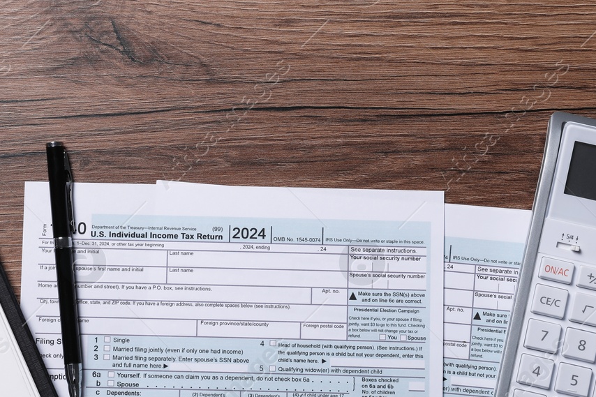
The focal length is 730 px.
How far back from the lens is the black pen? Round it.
~14 inches

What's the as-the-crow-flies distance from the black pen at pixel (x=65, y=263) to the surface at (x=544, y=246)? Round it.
~9 inches

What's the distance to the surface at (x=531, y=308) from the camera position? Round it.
~14 inches

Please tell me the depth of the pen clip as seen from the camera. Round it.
~15 inches

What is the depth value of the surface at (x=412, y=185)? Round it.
~15 inches

